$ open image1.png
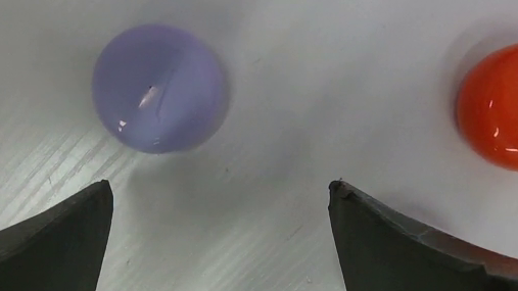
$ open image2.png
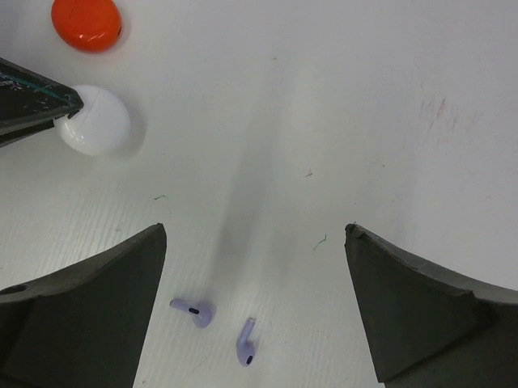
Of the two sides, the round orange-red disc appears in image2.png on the left.
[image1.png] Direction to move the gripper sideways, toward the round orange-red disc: right.
